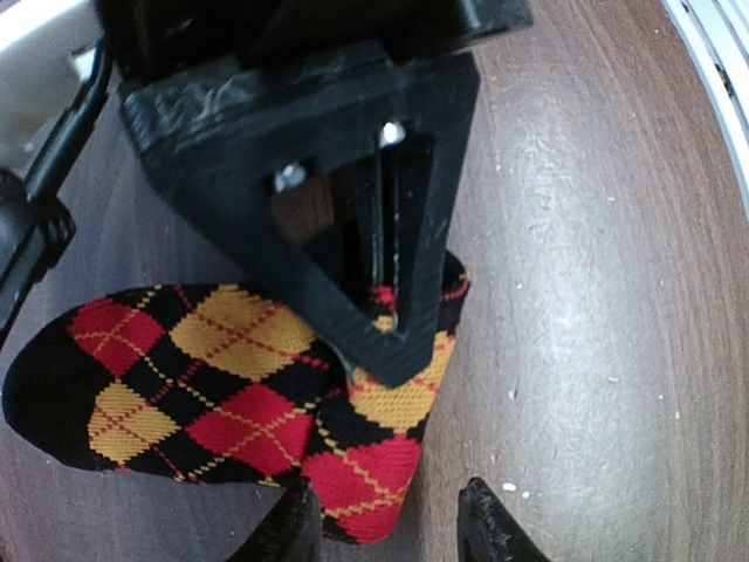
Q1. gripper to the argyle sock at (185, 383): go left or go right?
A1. left

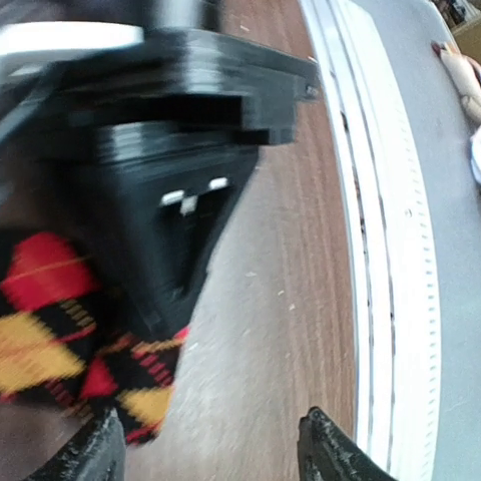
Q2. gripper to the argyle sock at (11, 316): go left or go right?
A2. left

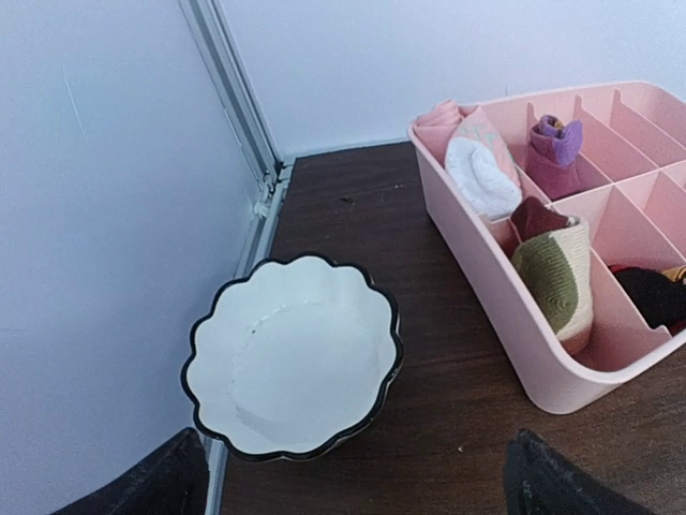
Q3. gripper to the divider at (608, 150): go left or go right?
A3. right

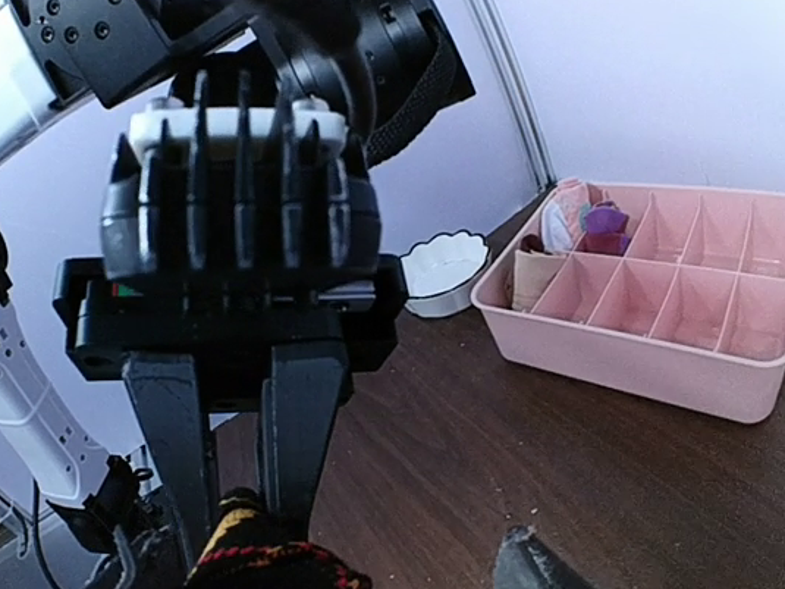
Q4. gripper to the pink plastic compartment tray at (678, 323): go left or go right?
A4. right

